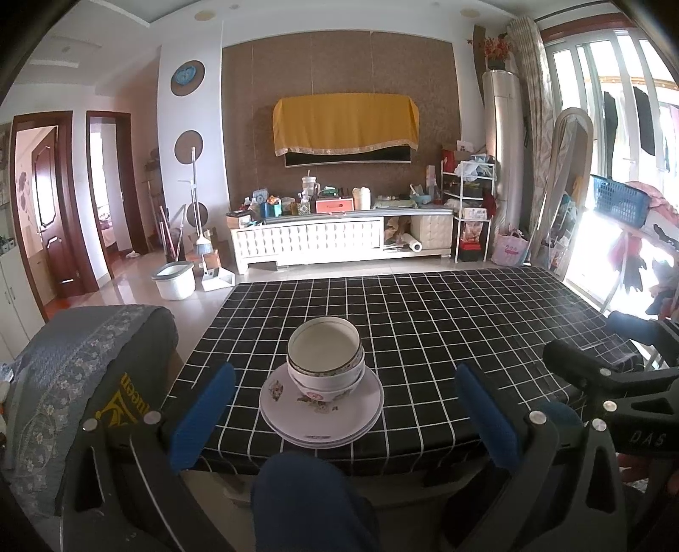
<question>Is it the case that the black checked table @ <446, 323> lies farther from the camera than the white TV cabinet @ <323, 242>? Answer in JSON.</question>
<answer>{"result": false}</answer>
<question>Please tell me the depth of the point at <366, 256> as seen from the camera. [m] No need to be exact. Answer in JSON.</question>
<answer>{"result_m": 2.0}</answer>
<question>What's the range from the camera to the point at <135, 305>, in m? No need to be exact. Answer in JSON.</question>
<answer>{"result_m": 0.7}</answer>
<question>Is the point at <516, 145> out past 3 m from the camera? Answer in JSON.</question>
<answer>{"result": false}</answer>
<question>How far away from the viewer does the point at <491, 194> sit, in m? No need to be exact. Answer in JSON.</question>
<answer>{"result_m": 1.8}</answer>
